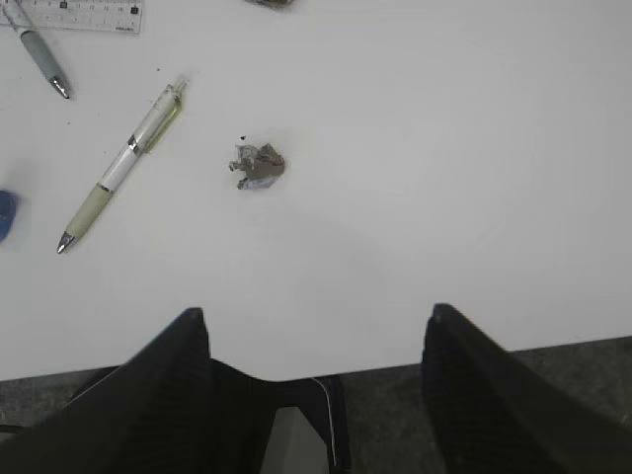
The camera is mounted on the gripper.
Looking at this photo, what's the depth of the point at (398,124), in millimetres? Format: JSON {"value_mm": 347}
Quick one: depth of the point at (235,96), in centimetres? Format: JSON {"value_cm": 35.3}
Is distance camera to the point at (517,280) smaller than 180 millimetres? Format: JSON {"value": false}
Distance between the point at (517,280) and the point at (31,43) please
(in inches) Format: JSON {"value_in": 15.1}
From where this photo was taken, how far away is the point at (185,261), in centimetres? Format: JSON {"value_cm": 34.6}
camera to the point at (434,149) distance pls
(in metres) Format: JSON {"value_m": 0.345}
